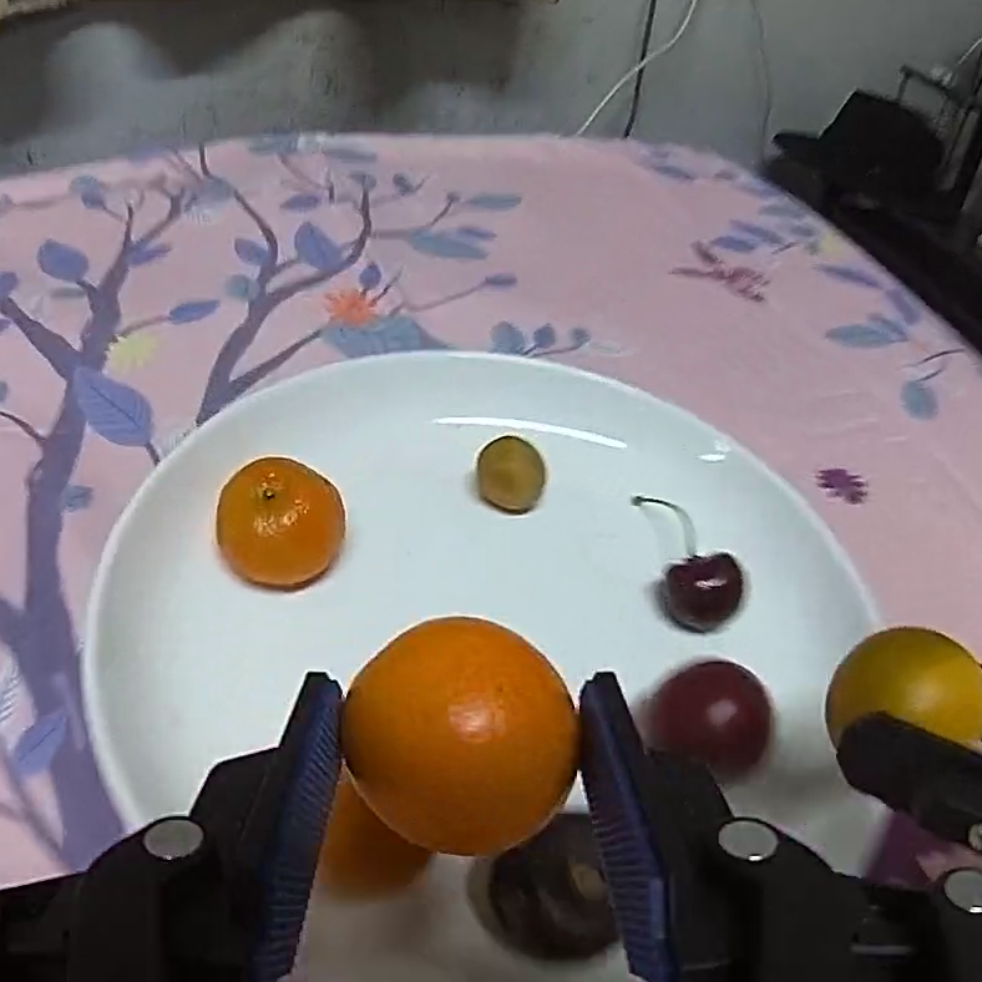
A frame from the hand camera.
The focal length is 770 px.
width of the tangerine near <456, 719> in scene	1.5 in
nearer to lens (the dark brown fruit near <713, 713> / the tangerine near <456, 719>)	The tangerine
